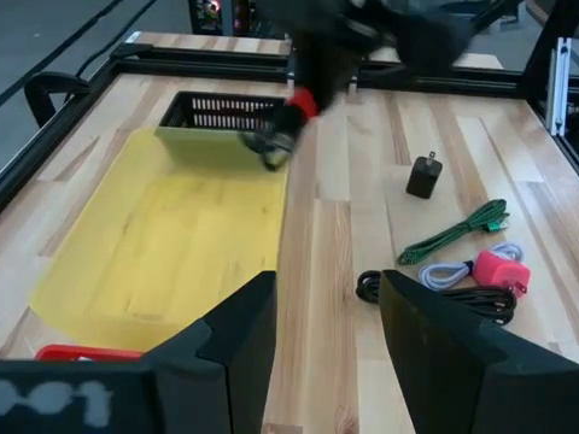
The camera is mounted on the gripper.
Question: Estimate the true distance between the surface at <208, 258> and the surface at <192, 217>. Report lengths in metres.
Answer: Between the surface at <208, 258> and the surface at <192, 217>, the distance is 0.065 m.

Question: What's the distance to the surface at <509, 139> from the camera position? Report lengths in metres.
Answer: In camera coordinates, the surface at <509, 139> has a depth of 0.587 m.

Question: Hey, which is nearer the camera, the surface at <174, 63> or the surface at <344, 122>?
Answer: For the surface at <174, 63> versus the surface at <344, 122>, closer to the camera is the surface at <344, 122>.

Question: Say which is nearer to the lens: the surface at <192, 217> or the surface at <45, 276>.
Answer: Looking at the surface at <192, 217> and the surface at <45, 276>, what sits nearer the lens is the surface at <45, 276>.

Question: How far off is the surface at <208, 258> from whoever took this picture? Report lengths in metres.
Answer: The distance between the camera and the surface at <208, 258> comes out to 0.412 m.

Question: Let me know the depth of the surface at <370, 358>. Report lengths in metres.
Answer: The surface at <370, 358> has a depth from the camera of 0.338 m.

